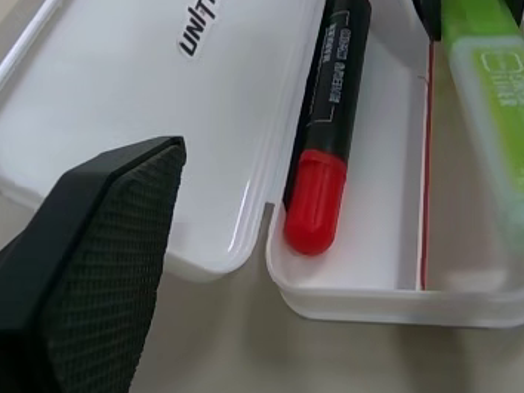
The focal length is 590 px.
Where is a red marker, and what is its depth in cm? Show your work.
Pixel: (329, 123)
Edges: (310, 118), (352, 126)
Span in pixels = sqrt((352 - 310)**2 + (126 - 118)**2) = 43 px
Real span ~ 1.6 cm
Depth = focal length * real span / span in pixels = 590 * 1.6 / 43 = 22.0 cm
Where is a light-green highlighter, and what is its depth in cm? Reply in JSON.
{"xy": [517, 132], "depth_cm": 16.5}
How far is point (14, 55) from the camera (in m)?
0.160
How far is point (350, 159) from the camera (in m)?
0.222
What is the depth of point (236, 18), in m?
0.237
